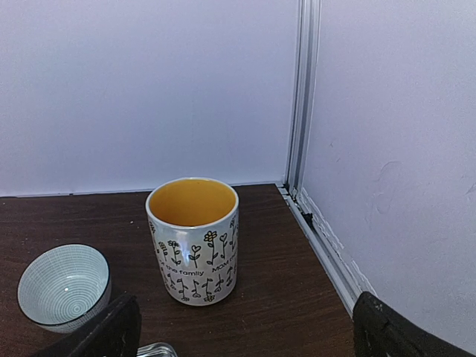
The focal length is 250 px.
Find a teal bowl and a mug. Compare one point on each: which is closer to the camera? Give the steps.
Teal bowl: at (64, 286), depth ≈ 22.6 cm
Mug: at (193, 239), depth ≈ 20.2 cm
Comparison: 20.2 < 22.6
Closer to the camera: mug
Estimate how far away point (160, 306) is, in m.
0.249
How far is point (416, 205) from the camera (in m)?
0.228
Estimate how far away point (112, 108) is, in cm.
41.3
